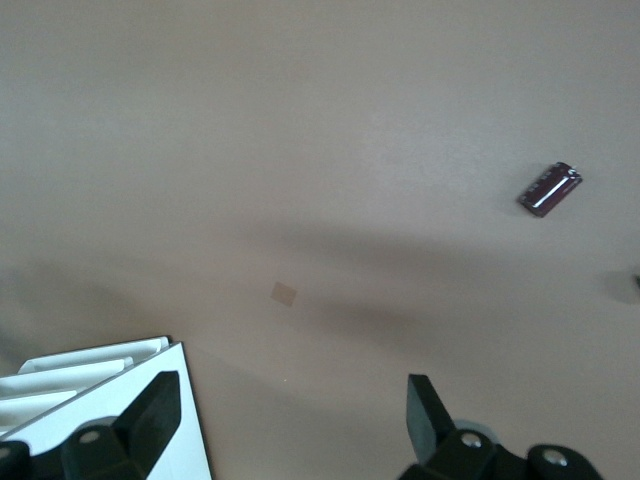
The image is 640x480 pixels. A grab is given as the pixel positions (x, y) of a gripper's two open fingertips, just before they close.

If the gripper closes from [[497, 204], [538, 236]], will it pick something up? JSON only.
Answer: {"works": false, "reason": "misses"}

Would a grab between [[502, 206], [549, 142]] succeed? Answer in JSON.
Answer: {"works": false, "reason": "slips"}

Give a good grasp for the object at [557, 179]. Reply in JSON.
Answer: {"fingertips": [[528, 174], [567, 207]]}

